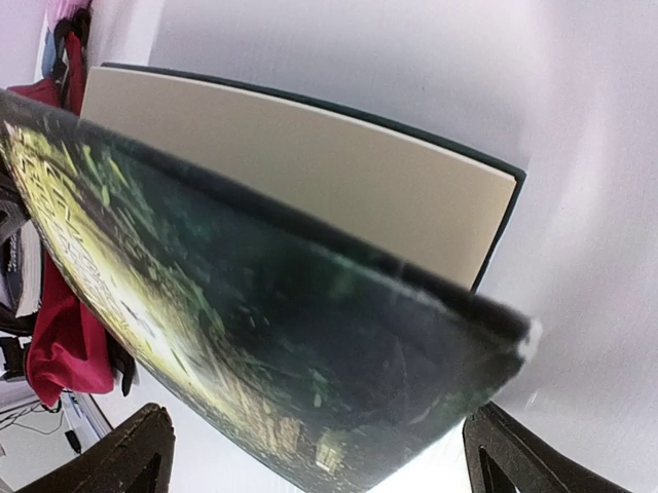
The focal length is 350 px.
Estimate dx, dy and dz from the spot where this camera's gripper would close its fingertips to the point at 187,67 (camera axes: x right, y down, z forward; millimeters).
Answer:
(-72, -145, 65)

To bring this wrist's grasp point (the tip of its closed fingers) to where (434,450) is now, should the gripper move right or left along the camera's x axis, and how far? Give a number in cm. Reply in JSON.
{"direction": "right", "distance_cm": 3.8}

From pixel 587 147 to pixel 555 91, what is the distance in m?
0.02

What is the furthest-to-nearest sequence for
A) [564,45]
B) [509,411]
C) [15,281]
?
[15,281], [509,411], [564,45]

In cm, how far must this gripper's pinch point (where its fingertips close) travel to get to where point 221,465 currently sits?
16.9

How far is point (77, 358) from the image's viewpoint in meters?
0.25

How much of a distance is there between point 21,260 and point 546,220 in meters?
0.39

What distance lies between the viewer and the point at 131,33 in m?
0.20

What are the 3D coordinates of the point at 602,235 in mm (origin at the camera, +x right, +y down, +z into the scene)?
(71, -3, 70)

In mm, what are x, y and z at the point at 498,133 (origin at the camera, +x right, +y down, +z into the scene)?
(47, -30, 83)

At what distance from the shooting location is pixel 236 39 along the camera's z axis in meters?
0.14

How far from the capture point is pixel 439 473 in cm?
10.8

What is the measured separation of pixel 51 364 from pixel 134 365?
0.09m

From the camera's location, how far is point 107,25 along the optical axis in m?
0.23

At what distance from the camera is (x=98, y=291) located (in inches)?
5.19

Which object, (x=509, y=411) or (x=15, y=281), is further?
(x=15, y=281)

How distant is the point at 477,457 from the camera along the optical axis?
83 millimetres

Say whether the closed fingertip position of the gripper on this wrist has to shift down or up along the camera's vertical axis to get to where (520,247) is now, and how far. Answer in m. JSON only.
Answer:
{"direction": "up", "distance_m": 0.051}

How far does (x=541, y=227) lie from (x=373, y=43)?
0.244ft

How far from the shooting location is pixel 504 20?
7.4 cm

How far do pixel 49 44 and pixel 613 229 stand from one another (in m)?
0.58

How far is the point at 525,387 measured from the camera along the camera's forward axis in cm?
8.7

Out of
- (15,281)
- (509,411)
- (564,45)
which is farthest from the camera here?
(15,281)

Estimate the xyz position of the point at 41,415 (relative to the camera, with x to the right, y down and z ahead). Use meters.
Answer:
(-0.863, 0.518, 0.769)

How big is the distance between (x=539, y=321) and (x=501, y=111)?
58 mm

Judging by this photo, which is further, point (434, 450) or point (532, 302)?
point (434, 450)
